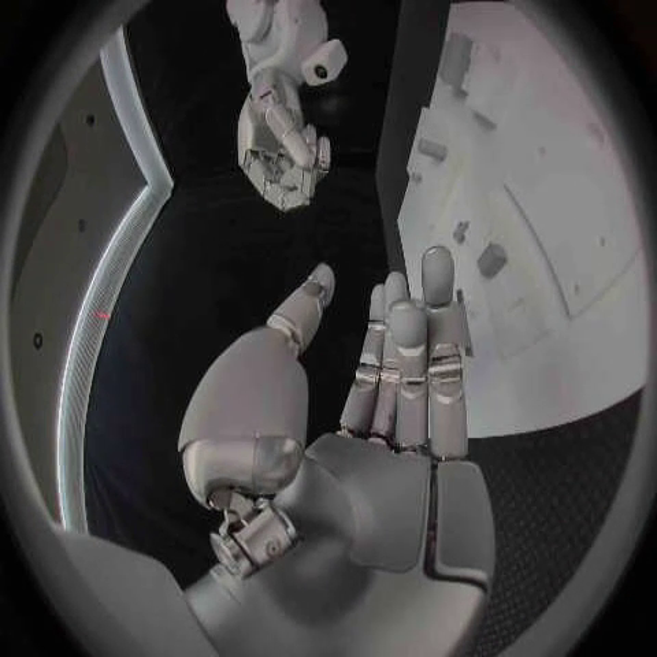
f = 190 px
The distance between the camera and pixel (420, 216) comes out to 11 in.
The camera sees pixel (481, 404) at a depth of 5 in.
Pixel (481, 404) lies at a distance from pixel (472, 266) of about 5 in.
Comparing how far pixel (445, 237) and pixel (489, 372) are from the camera, the farther is pixel (445, 237).
